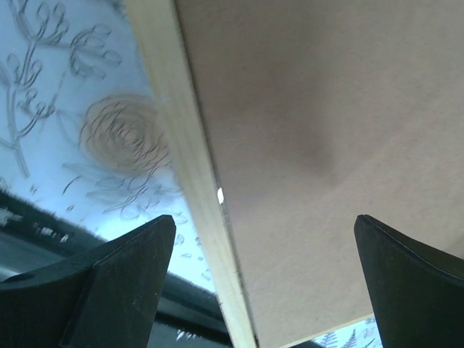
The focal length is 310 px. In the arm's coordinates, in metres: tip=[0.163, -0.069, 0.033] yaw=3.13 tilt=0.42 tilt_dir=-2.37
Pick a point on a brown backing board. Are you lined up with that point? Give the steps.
Brown backing board: at (389, 105)
Where the gripper would land: (258, 199)
Error right in the picture ≈ 0.070 m
Error up in the picture ≈ 0.043 m
Picture right, in the arm's axes = (cos(yaw), sin(yaw)) = (cos(3.13), sin(3.13)) = (-1.000, 0.012)
Picture up, in the arm's axes = (-sin(yaw), cos(yaw)) = (-0.012, -1.000)
Move = error right · picture right + error up · picture up = 0.070 · (-1.000, 0.012) + 0.043 · (-0.012, -1.000) = (-0.071, -0.042) m
Goal = tip + move = (0.163, -0.069) + (-0.071, -0.042) = (0.092, -0.111) m
Length of the move = √((-0.071)² + (-0.042)²) = 0.082 m
Lined up (within 0.02 m)? 0.082 ≥ 0.02, so no
